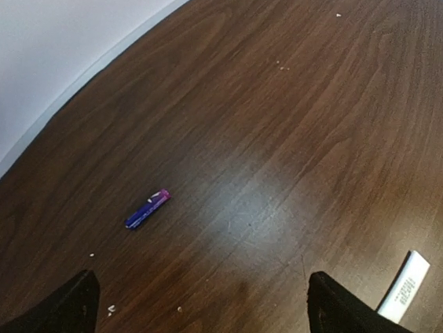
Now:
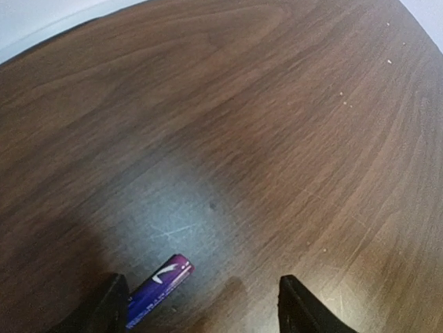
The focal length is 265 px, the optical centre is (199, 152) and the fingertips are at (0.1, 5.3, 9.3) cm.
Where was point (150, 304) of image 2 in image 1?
[144, 213]
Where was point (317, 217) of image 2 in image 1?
[258, 154]
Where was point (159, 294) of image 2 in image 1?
[149, 208]
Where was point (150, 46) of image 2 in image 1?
[135, 77]
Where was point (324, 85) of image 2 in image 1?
[261, 60]
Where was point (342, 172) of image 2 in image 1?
[279, 120]
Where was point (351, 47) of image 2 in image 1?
[292, 19]
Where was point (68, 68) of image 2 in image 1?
[92, 105]
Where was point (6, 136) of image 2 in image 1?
[68, 150]
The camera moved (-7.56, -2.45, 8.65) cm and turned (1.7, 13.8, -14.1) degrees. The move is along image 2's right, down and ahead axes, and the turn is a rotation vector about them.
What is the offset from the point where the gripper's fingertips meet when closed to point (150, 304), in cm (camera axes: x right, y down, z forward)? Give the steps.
Same point in image 1: (144, 213)
Lens distortion: too large to triangulate
Depth ≈ 9.7 cm
Right of the camera ≈ -2.1 cm
Down from the camera ≈ 6.3 cm
Offset = (right, down, depth) - fingertips = (-2.1, 6.3, 9.7) - (0.1, 5.3, 9.3) = (-2.2, 1.0, 0.4) cm
Between the fingers? maybe
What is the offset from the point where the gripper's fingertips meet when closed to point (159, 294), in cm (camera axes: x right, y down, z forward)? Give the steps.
Same point in image 1: (149, 208)
Lens distortion: too large to triangulate
Depth ≈ 9.9 cm
Right of the camera ≈ -1.7 cm
Down from the camera ≈ 5.9 cm
Offset = (right, down, depth) - fingertips = (-1.7, 5.9, 9.9) - (0.1, 5.3, 9.3) = (-1.8, 0.6, 0.6) cm
Between the fingers? yes
